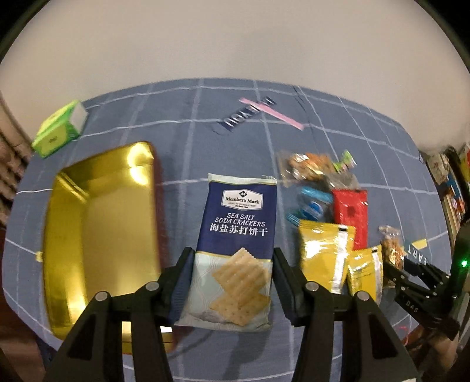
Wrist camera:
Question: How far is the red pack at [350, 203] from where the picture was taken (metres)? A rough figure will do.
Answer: 0.19 m, roughly.

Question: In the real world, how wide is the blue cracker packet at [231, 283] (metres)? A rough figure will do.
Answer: Just about 0.05 m.

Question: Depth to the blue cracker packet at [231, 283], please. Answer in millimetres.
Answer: Approximately 98 mm.

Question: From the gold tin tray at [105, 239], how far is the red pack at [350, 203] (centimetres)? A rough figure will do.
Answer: ~32 cm

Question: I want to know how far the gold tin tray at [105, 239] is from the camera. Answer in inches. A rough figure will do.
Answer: Maybe 8 in.

